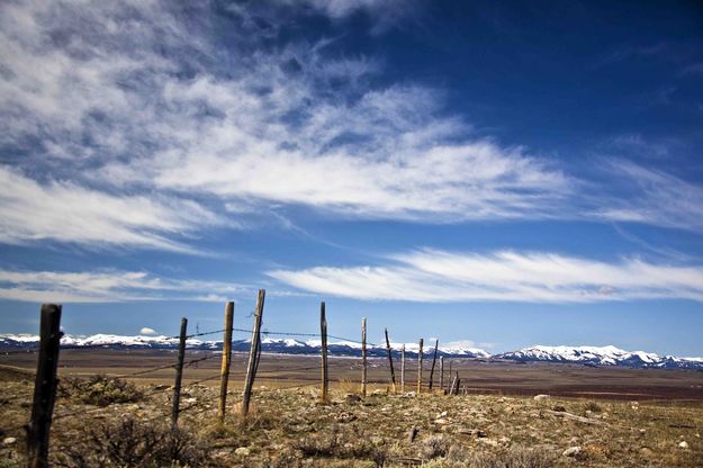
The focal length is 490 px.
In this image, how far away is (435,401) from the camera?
744 inches

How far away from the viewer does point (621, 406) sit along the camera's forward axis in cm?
2075

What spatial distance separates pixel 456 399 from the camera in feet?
64.0

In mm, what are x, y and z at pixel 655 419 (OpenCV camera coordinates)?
(10940, 6665, 17516)

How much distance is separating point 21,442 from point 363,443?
6.58 meters

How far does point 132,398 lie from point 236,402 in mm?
3063

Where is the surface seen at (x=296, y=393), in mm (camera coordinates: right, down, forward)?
(-2155, 6224, 19016)

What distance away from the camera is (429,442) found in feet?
35.5

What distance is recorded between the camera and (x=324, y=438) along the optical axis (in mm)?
10648

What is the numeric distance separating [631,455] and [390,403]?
26.1ft

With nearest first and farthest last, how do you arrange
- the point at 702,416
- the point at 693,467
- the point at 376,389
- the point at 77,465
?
the point at 77,465 → the point at 693,467 → the point at 702,416 → the point at 376,389

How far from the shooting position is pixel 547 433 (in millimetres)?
13656

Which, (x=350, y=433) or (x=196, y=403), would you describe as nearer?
(x=350, y=433)

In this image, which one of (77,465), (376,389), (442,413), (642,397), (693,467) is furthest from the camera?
(642,397)

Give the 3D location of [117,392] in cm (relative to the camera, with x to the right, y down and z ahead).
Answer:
(-695, 469, 1444)

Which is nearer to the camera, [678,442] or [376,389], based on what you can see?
[678,442]

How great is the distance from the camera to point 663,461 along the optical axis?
442 inches

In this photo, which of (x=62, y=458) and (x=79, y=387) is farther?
(x=79, y=387)

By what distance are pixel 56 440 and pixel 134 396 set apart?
5.79 m

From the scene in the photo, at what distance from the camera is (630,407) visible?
20.4 meters

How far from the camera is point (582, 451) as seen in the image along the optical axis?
1148cm

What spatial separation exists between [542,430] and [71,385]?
45.2 feet

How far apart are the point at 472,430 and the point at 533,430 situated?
6.51ft
